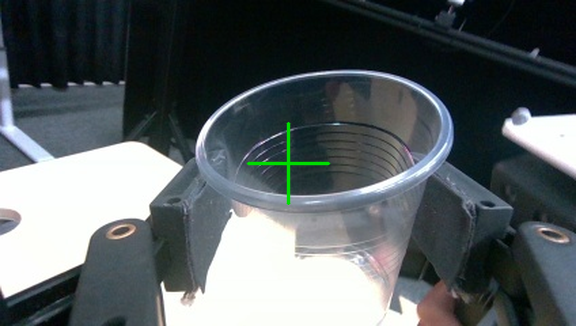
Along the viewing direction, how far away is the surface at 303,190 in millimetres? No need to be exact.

151 millimeters

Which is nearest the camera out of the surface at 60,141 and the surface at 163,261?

the surface at 163,261

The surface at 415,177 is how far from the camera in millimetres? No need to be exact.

67 millimeters

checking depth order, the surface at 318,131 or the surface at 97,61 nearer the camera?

the surface at 318,131

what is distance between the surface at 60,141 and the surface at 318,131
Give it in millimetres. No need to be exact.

1747 millimeters

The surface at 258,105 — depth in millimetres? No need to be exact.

119 millimeters

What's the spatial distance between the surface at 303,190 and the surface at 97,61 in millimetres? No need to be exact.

2449 millimeters

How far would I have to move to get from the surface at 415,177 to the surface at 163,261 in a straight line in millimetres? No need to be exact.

63 millimeters

